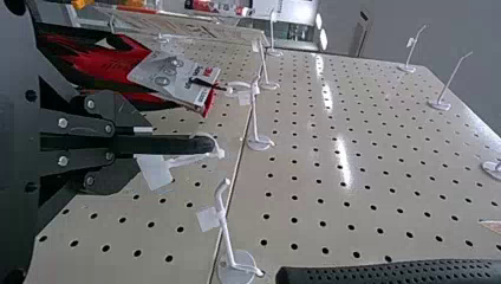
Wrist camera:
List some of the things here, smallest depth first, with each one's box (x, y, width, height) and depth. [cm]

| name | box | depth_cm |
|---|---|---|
| white pegboard hook | [215, 179, 50, 105] | 21.8 |
| beige pegboard | [27, 40, 231, 244] | 23.9 |
| red and black package | [35, 24, 180, 93] | 29.0 |
| white pegboard hook | [225, 82, 25, 23] | 31.1 |
| beige pegboard | [228, 51, 273, 227] | 32.4 |
| white pegboard hook | [247, 73, 28, 78] | 35.3 |
| white pegboard hook | [428, 51, 45, 60] | 47.4 |
| white pegboard hook | [258, 39, 22, 51] | 49.4 |
| white pegboard hook | [155, 32, 15, 12] | 64.3 |

